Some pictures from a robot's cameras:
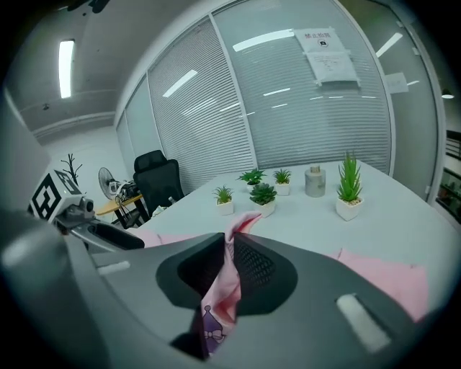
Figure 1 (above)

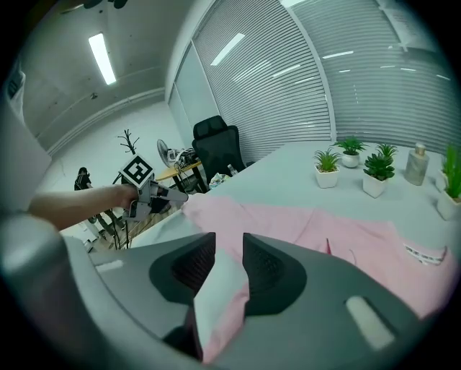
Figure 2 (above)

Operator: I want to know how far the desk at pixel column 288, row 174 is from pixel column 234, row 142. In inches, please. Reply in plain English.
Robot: ~33.3 in
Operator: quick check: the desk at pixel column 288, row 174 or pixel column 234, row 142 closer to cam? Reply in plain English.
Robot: The desk at pixel column 288, row 174 sits closer.
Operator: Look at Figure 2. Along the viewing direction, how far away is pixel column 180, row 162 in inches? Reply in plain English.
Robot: 50.5 in from the camera.
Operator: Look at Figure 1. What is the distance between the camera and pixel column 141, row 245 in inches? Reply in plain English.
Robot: That's 6.0 in.
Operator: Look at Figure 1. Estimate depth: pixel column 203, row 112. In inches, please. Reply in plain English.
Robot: Looks like 32.8 in.
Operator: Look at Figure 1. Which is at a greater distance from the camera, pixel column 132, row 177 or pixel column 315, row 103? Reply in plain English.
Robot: My answer is pixel column 132, row 177.
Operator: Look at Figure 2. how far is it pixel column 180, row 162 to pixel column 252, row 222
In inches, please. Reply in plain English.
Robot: I'd say 51.0 in.
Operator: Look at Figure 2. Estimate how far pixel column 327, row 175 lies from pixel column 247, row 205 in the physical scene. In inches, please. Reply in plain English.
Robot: 8.2 in
